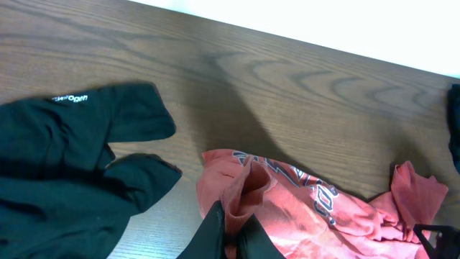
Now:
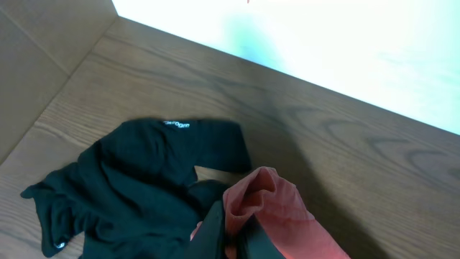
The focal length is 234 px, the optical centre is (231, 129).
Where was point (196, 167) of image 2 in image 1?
[111, 144]
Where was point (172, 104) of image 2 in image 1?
[60, 74]
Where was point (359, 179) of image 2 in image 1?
[289, 119]
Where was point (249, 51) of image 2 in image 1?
out of view
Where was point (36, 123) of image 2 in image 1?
out of view
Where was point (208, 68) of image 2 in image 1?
[99, 21]
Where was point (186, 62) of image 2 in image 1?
[67, 16]
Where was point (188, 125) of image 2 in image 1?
[86, 97]
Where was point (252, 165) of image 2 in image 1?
[177, 128]
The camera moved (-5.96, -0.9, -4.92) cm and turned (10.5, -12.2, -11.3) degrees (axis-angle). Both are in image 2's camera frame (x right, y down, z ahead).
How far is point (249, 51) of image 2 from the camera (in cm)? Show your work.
In image 1: out of view, so can't triangulate
Depth by eye ≈ 58.0 cm
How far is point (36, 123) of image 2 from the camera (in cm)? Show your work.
In image 1: out of view, so can't triangulate
Depth by eye ≈ 50.6 cm
